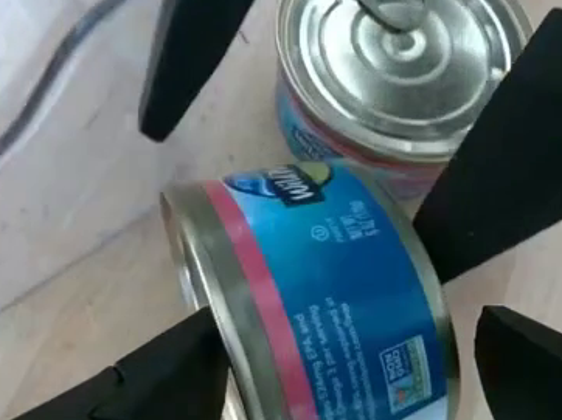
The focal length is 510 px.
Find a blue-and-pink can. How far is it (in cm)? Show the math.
Pixel: (315, 329)
Opposite edges: (228, 355), (440, 288)
Size in the image = sqrt((440 - 228)^2 + (355 - 288)^2) = 222 px
Actual size: about 4.1 cm
Depth = focal length * actual size / size in the image = 510 * 4.1 / 222 = 9.4 cm
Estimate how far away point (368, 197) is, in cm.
10.1
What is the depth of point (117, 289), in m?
0.16
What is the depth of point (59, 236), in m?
0.17
